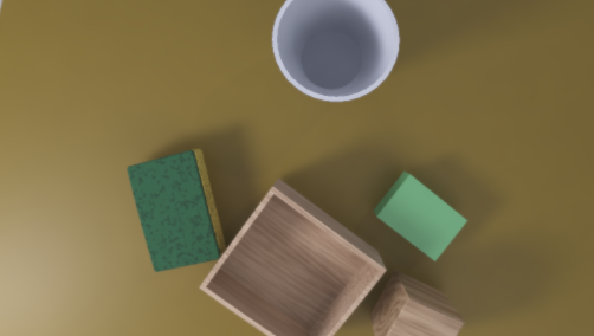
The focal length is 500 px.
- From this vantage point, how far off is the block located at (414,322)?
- 0.375 m.
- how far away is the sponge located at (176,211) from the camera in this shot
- 0.418 m.
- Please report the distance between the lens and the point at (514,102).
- 0.432 m.
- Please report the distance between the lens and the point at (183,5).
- 0.436 m.
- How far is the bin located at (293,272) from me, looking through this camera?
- 0.450 m.
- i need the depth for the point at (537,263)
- 0.444 m.
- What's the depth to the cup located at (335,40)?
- 0.429 m.
